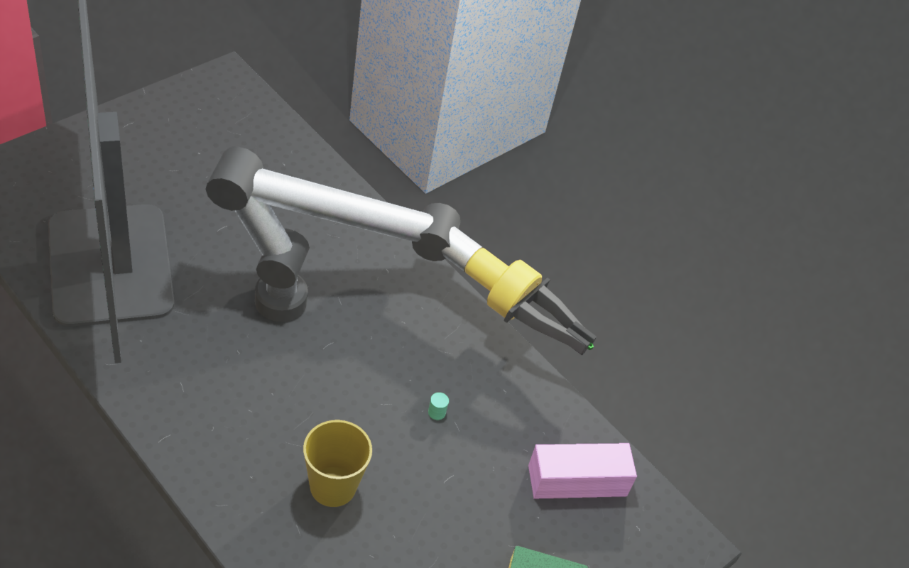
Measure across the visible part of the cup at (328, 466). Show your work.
Real size ≈ 10.9 cm
Edges: (315, 498), (349, 422)
Apparent size = sqrt((349 - 315)^2 + (498 - 422)^2) = 83 px
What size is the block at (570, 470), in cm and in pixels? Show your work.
Real size ≈ 14.3 cm
Edges: (529, 471), (635, 470)
Apparent size = sqrt((635 - 529)^2 + (471 - 470)^2) = 106 px
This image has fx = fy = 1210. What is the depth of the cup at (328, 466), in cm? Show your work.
Distance from the camera = focal length * real size / apparent size = 1210 * 10.9 / 83 = 158.9 cm
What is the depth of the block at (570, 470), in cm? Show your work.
Distance from the camera = focal length * real size / apparent size = 1210 * 14.3 / 106 = 163.2 cm
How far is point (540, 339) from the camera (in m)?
2.635
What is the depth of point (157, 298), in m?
1.767
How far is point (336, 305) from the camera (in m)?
1.818
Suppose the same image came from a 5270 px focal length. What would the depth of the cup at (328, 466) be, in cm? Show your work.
Distance from the camera = focal length * real size / apparent size = 5270 * 10.9 / 83 = 692.1 cm
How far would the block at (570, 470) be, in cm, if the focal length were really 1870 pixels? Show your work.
Distance from the camera = focal length * real size / apparent size = 1870 * 14.3 / 106 = 252.3 cm
